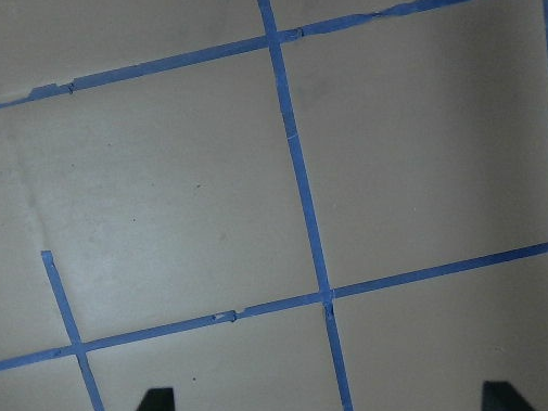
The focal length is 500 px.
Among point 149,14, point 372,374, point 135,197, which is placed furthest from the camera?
point 372,374

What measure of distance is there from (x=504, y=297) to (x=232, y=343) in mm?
269

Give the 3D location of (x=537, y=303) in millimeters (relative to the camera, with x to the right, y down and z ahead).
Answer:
(259, 96, 487)

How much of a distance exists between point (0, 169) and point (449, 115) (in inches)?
15.92

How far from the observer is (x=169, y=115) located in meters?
0.449

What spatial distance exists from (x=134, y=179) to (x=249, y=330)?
180 mm

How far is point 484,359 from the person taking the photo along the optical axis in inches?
19.67

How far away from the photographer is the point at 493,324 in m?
0.492

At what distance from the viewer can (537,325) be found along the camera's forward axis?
19.38 inches

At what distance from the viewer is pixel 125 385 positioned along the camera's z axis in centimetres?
50.3

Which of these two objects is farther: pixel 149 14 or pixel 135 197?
pixel 135 197

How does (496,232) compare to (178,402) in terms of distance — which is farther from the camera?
(178,402)

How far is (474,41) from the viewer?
1.429 feet

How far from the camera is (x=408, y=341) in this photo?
49.5 centimetres

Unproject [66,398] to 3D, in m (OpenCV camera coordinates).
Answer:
(-0.207, 0.193, 0.506)

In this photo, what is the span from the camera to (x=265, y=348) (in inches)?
19.52

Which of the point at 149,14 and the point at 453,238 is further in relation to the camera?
the point at 453,238

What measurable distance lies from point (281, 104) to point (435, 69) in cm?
13.8

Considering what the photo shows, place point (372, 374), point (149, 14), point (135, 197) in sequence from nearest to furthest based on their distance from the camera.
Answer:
point (149, 14)
point (135, 197)
point (372, 374)

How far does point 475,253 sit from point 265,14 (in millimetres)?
291

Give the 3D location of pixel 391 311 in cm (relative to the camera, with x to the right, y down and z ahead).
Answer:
(11.4, 10.4, 48.8)

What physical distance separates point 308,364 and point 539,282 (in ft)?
0.787

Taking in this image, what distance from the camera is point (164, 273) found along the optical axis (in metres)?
0.479
